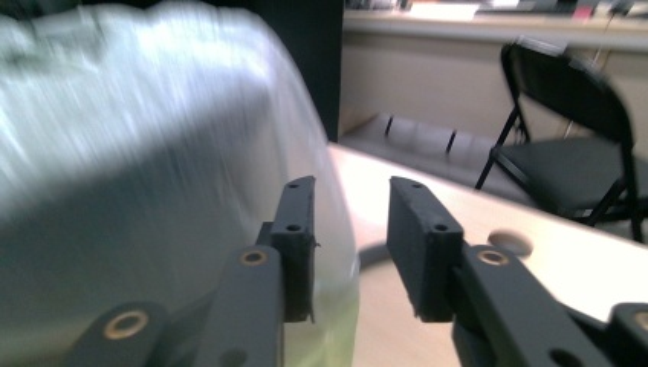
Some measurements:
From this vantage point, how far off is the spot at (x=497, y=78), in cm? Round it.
137

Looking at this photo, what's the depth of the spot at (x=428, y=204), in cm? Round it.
9

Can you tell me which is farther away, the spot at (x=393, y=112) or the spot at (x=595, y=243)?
spot at (x=393, y=112)

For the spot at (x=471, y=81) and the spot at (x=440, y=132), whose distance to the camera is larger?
spot at (x=440, y=132)

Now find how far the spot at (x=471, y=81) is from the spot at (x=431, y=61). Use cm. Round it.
20

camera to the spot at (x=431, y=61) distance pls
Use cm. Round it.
153

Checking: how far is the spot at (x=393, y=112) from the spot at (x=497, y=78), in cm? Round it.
54

